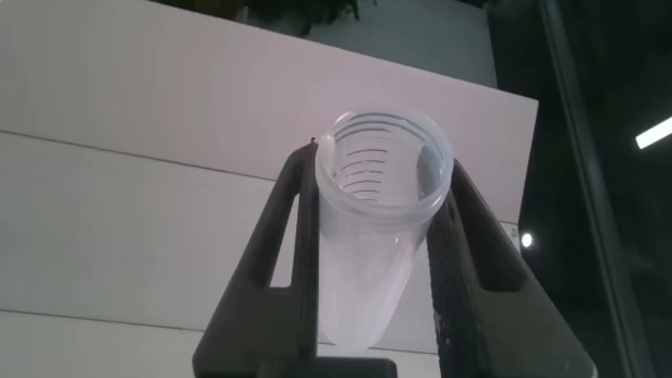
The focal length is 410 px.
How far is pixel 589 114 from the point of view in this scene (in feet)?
12.03

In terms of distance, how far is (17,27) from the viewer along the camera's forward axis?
961 millimetres

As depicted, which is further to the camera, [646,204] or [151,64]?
[646,204]

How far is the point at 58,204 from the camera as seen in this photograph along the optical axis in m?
0.93

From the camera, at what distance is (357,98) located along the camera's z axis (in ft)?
3.88

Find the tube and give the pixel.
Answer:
[372,229]

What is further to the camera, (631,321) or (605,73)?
(605,73)

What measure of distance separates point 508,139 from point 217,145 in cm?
90.4

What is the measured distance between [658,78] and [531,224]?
151.1 centimetres

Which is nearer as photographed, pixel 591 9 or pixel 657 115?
pixel 657 115

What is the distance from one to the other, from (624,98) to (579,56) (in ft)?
2.26

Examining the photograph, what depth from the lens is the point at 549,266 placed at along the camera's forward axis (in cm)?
346.9

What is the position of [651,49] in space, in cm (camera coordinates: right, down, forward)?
(256.0, -113.1, 326.1)

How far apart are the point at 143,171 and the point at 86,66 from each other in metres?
0.30

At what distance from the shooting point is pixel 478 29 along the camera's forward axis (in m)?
4.44

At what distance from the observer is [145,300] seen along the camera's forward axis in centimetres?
91.7

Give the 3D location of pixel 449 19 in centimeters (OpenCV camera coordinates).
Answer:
(122.5, -183.1, 436.1)

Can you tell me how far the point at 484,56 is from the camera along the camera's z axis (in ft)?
14.19
